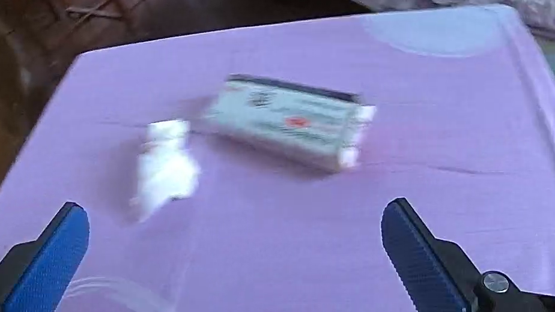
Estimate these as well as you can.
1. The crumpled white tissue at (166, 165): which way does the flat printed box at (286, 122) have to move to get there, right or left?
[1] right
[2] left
2
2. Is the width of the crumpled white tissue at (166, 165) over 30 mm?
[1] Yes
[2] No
1
